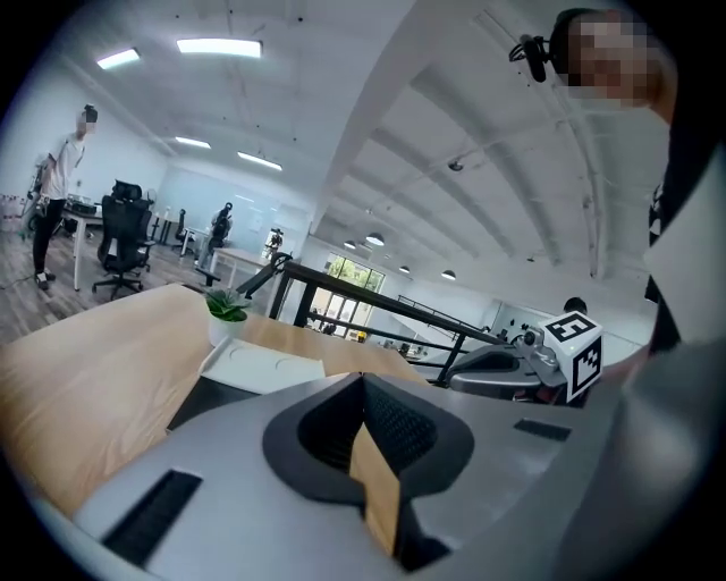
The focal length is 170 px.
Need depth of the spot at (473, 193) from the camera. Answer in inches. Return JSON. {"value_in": 132.6}
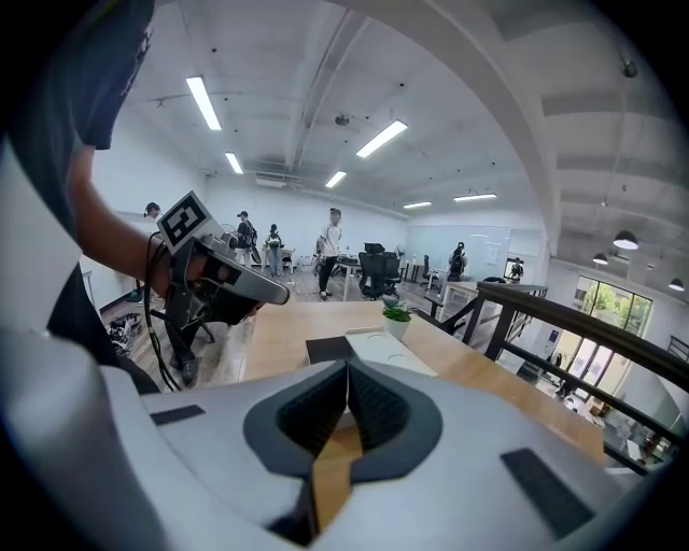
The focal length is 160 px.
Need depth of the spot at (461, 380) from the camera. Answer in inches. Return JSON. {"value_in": 15.4}
